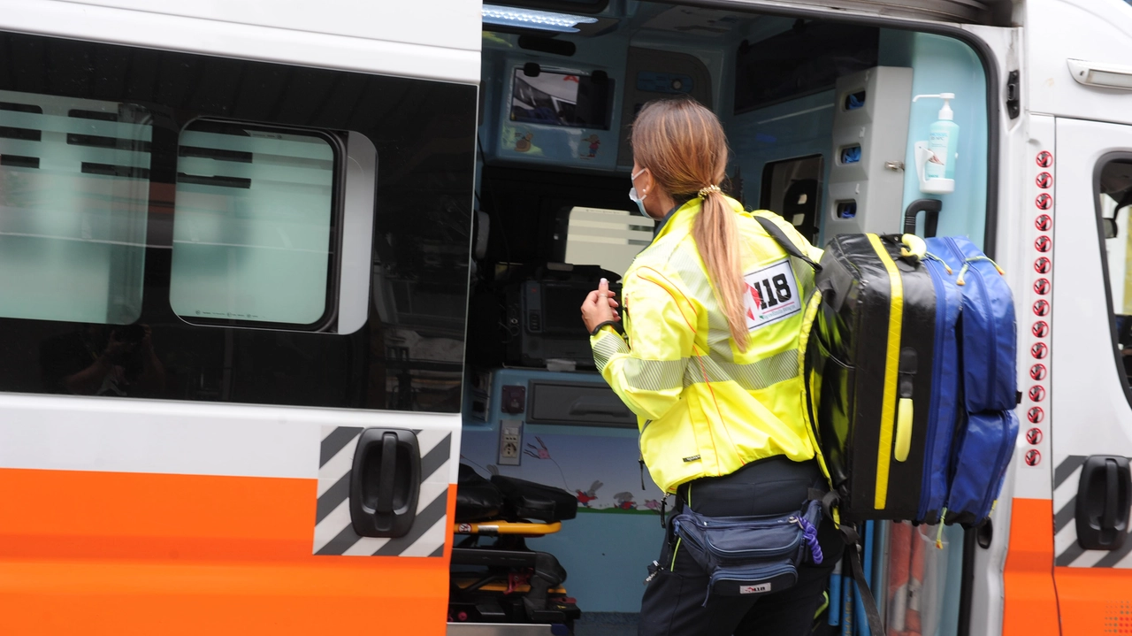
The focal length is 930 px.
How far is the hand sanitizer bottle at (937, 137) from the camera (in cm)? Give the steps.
Edge pixels: (933, 94), (944, 178)
True span ≈ 24.6 cm
Span in the image = √((944 - 933)² + (178 - 94)²) = 85 px
Depth = focal length · true span / span in the image = 930 · 24.6 / 85 = 269.2 cm
